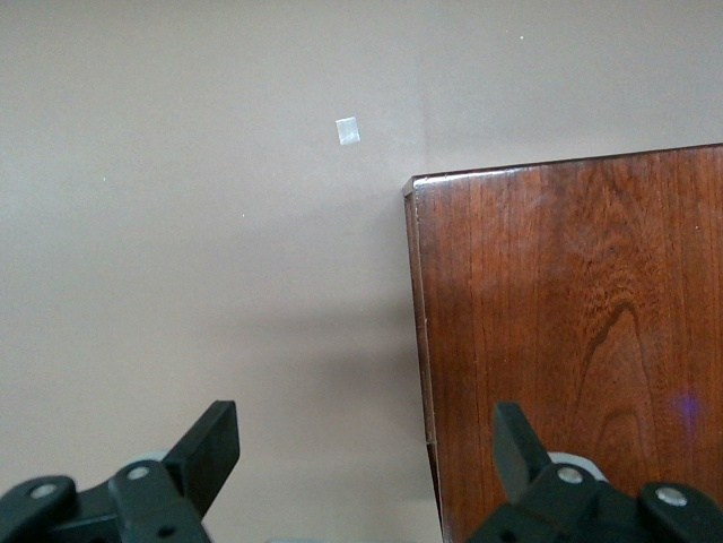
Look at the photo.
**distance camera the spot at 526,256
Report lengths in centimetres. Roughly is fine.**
34 cm

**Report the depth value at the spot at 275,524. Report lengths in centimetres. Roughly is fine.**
61 cm

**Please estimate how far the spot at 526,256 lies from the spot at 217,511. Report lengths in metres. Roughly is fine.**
0.55 m

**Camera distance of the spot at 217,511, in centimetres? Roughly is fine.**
61 cm

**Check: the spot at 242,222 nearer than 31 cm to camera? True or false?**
false

